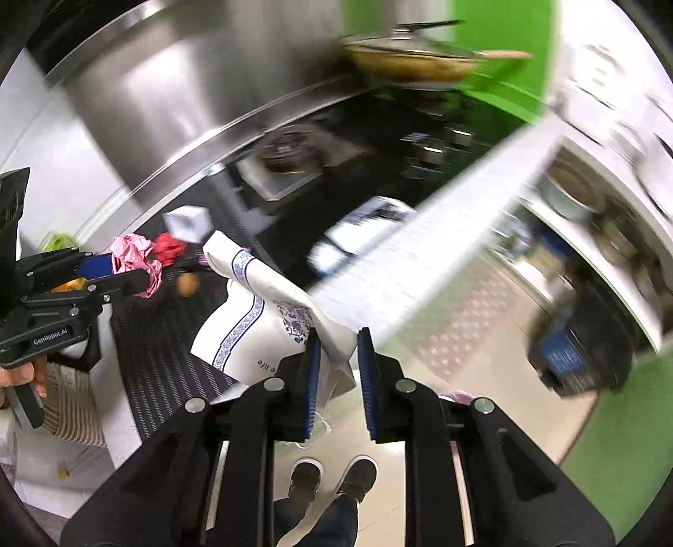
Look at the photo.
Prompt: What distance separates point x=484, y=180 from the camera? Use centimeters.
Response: That's 36.3 cm.

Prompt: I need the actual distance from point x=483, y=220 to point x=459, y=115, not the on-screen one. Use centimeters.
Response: Just about 34.8 cm.

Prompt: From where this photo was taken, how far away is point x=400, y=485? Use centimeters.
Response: Around 71.1 cm.

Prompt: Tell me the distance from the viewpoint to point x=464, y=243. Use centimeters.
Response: About 30.8 cm.

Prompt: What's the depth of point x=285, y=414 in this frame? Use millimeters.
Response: Depth: 67 mm.

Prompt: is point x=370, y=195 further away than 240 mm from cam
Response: Yes.

